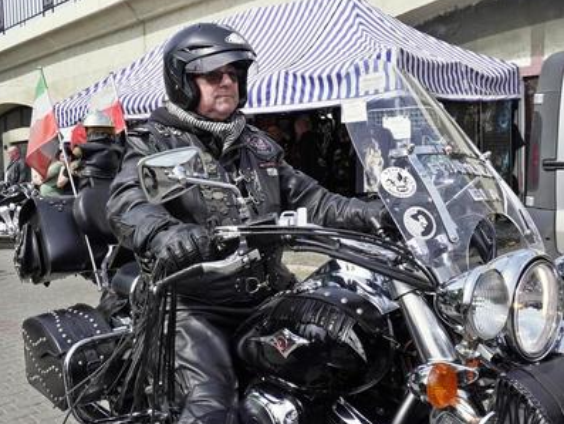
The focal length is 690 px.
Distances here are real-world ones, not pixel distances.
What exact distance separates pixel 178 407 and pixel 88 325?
38.4 inches

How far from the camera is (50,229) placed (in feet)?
11.5

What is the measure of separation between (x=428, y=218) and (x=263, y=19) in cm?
869

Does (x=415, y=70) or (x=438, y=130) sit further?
(x=415, y=70)

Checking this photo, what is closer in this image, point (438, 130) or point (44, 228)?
point (438, 130)

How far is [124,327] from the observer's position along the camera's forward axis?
3.17m

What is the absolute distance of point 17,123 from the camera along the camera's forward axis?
21.7 m

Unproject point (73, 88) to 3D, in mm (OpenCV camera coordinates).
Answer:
(-4976, -2933, 16224)

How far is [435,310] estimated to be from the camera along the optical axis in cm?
186

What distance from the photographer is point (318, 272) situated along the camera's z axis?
224 centimetres

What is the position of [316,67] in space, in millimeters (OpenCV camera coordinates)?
(383, -1658, 8105)

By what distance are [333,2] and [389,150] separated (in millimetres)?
7627

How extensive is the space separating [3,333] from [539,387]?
5.71 metres

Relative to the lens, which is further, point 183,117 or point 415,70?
point 415,70

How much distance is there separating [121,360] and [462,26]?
9.64 meters

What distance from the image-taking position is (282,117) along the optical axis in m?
11.5

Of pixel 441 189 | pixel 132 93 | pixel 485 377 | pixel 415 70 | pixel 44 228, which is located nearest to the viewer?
pixel 485 377

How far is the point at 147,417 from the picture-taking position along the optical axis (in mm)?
2633

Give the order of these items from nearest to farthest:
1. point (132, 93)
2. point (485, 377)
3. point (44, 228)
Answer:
point (485, 377)
point (44, 228)
point (132, 93)

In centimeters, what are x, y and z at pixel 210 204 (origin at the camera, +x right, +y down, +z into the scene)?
(-24, -3, 237)

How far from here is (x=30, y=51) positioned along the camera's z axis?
18016 millimetres

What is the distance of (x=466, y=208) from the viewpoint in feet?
6.88

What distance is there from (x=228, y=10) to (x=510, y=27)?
4.83 metres
